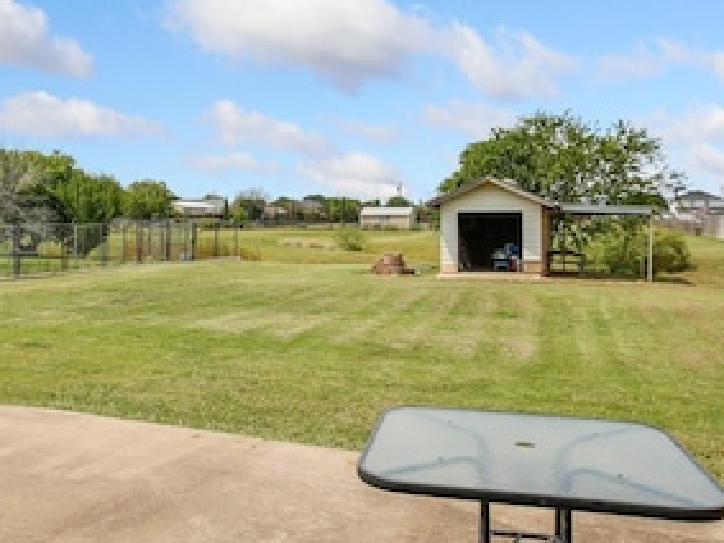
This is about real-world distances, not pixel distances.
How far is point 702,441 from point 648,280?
18.9 metres

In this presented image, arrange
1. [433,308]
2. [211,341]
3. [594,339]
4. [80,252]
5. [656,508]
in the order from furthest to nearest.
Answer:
1. [80,252]
2. [433,308]
3. [594,339]
4. [211,341]
5. [656,508]

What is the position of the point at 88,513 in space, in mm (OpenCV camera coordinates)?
(-1412, 1242, 3811)

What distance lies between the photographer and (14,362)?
8.39 metres

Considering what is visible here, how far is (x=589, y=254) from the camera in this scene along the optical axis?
3000 cm

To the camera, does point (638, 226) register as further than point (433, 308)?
Yes

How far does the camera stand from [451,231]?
25.3 metres

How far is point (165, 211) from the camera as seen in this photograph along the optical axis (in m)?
54.5

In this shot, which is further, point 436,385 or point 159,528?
point 436,385

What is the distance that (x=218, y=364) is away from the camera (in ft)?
29.2

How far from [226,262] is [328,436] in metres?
24.1

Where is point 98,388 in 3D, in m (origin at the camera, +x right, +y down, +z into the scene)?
(-2.59, 1.14, 7.23)

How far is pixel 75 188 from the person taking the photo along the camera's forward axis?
130ft

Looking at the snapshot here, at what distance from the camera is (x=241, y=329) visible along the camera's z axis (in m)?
11.9

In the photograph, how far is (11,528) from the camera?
354 centimetres

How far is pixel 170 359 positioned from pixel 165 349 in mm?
767

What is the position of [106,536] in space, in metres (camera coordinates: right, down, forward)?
(-1.22, 1.26, 3.55)

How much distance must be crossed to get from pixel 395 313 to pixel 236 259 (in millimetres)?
17669

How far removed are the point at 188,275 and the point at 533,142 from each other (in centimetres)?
1948

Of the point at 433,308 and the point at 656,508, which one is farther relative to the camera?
the point at 433,308

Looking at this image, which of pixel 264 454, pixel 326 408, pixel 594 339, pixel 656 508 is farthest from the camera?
pixel 594 339

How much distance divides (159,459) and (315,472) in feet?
3.27

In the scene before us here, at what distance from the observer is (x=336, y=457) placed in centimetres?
514
